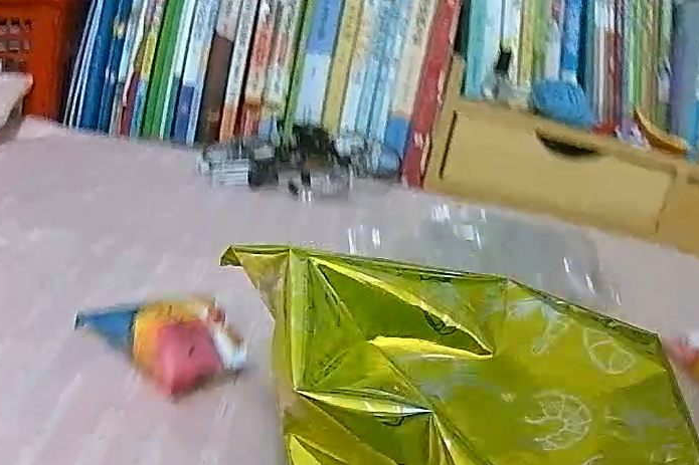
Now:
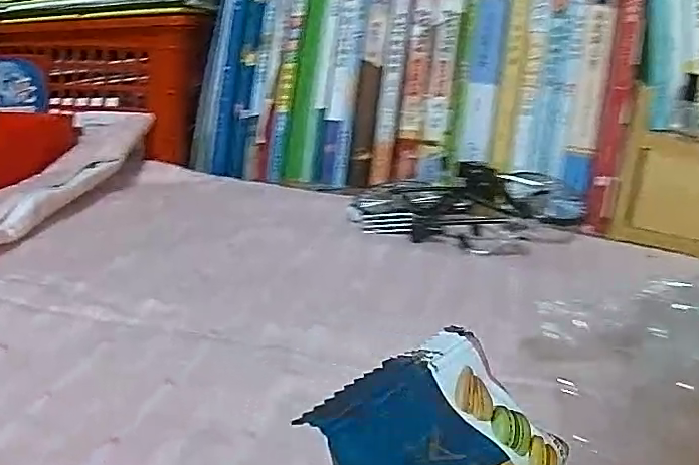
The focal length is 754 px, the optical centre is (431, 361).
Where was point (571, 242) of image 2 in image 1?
[389, 192]
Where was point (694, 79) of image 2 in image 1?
[506, 55]
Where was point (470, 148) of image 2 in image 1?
[305, 111]
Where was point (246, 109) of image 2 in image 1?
[114, 75]
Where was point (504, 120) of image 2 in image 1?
[336, 86]
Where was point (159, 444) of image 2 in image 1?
[55, 328]
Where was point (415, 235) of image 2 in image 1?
[255, 184]
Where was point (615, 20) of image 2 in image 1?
[437, 3]
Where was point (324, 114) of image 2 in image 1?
[180, 80]
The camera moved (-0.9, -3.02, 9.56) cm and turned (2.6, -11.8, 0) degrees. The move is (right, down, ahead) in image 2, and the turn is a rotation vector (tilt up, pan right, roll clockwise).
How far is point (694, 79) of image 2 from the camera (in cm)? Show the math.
Same point in image 1: (506, 55)
Lens distortion: too large to triangulate
Depth ≈ 59.3 cm
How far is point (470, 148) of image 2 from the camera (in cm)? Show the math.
Same point in image 1: (305, 111)
Lens distortion: too large to triangulate
Depth ≈ 64.0 cm
